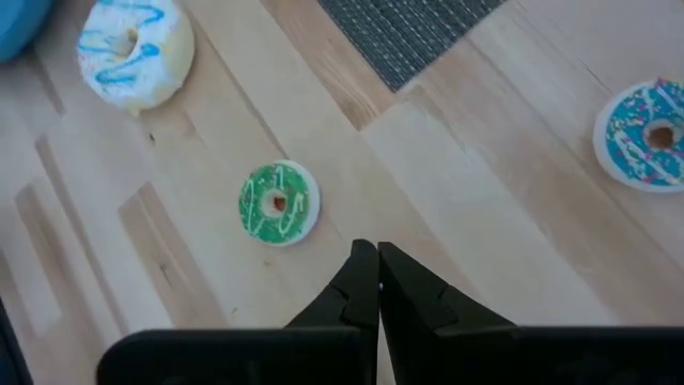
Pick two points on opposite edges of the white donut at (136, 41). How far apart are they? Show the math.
Physical span ≈ 7.8 cm
Opposite edges: (78, 57), (192, 57)
Span in pixels = 192 - 78 = 114 px
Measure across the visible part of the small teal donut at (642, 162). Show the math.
Physical span ≈ 4.5 cm
Opposite edges: (638, 85), (638, 188)
Span in pixels = 188 - 85 = 103 px
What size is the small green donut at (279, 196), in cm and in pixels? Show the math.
Physical span ≈ 4.7 cm
Opposite edges: (278, 160), (278, 245)
Span in pixels = 245 - 160 = 85 px
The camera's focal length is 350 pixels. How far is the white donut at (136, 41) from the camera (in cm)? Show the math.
Distance = focal length · physical span / span in pixels = 350 · 7.8 / 114 = 23.9 cm
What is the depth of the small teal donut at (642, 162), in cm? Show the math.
Distance = focal length · physical span / span in pixels = 350 · 4.5 / 103 = 15.3 cm
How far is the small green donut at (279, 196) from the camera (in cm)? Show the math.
Distance = focal length · physical span / span in pixels = 350 · 4.7 / 85 = 19.4 cm
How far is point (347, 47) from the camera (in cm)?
20.7
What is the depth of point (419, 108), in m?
0.192
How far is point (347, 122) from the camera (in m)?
0.204
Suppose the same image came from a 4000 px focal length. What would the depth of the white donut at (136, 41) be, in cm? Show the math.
Distance = focal length · physical span / span in pixels = 4000 · 7.8 / 114 = 273.7 cm
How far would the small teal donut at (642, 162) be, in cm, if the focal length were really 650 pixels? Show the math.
Distance = focal length · physical span / span in pixels = 650 · 4.5 / 103 = 28.4 cm
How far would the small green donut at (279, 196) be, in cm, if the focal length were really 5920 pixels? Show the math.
Distance = focal length · physical span / span in pixels = 5920 · 4.7 / 85 = 327.3 cm
